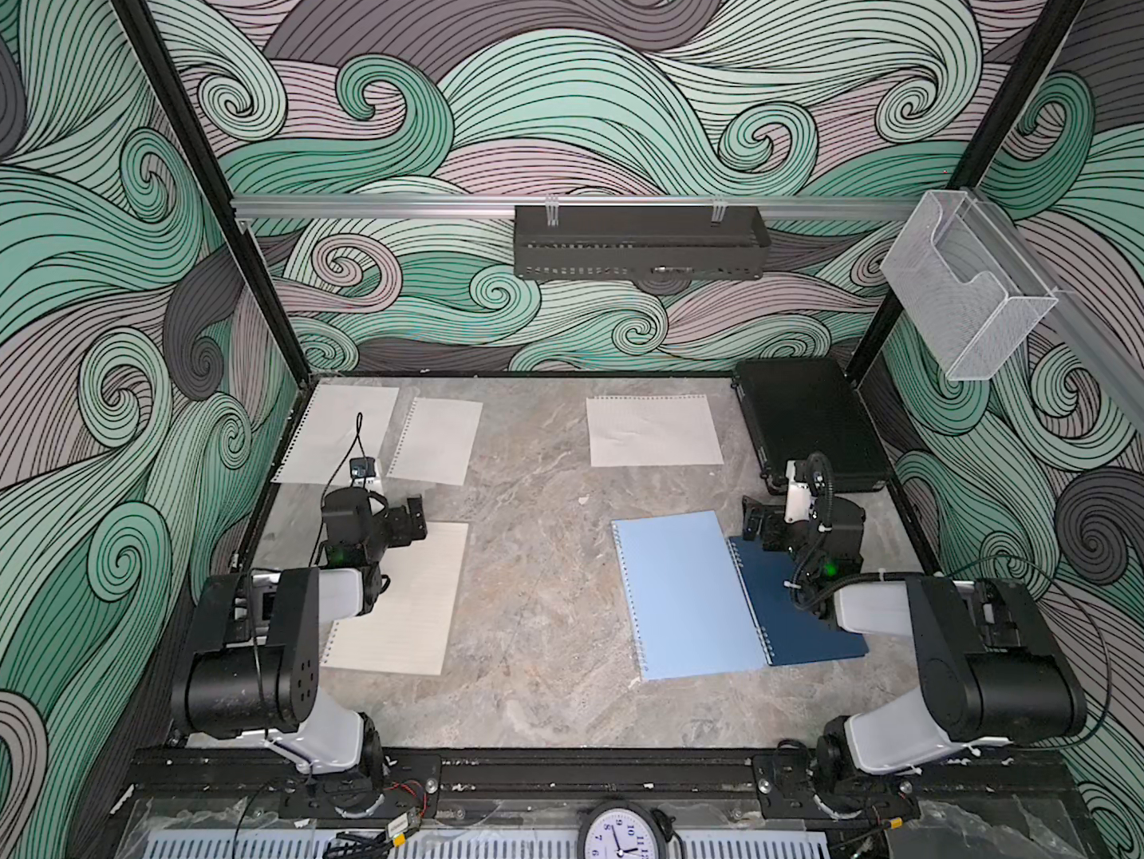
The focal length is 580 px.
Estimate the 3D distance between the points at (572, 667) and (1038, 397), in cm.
76.2
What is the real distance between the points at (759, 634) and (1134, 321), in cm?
60.4
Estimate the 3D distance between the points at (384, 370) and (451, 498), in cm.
38.6
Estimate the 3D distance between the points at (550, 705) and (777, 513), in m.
0.43
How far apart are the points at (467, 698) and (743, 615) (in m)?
0.43
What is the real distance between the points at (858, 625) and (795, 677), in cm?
24.4
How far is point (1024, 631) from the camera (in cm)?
47.5
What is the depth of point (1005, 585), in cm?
50.0
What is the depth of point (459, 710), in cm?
81.2
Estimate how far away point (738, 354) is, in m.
1.25
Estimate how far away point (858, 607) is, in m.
0.65
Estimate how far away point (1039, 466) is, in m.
0.81
